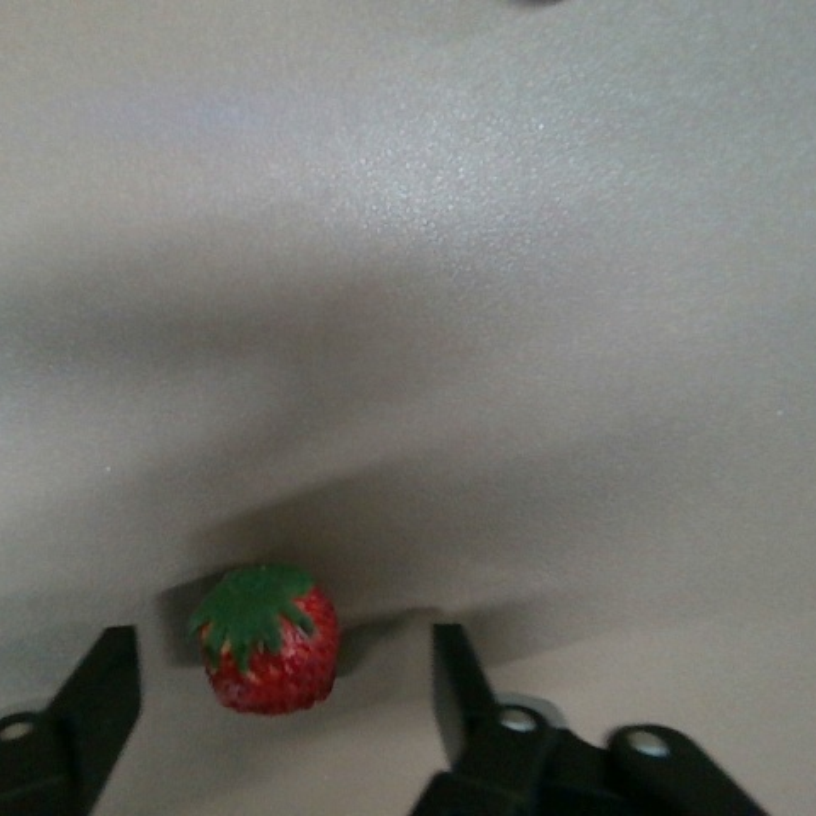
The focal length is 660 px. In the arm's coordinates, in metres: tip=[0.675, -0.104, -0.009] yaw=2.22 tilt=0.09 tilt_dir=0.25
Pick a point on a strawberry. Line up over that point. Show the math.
Strawberry: at (272, 643)
Spot straight below the gripper: (285, 650)
Error right in the picture ~ 0.000 m
Error up in the picture ~ 0.013 m
Picture right, in the arm's axes = (cos(yaw), sin(yaw)) = (cos(2.22), sin(2.22)) = (-0.605, 0.797)
Picture up, in the arm's axes = (-sin(yaw), cos(yaw)) = (-0.797, -0.605)
Move = error right * picture right + error up * picture up = 0.000 * (-0.605, 0.797) + 0.013 * (-0.797, -0.605) = (-0.010, -0.008) m
Goal = tip + move = (0.675, -0.104) + (-0.010, -0.008) = (0.665, -0.112) m
Length of the move = sqrt((-0.010)**2 + (-0.008)**2) = 0.013 m
Lined up before moving (within 0.02 m)? 0.013 < 0.02, so yes
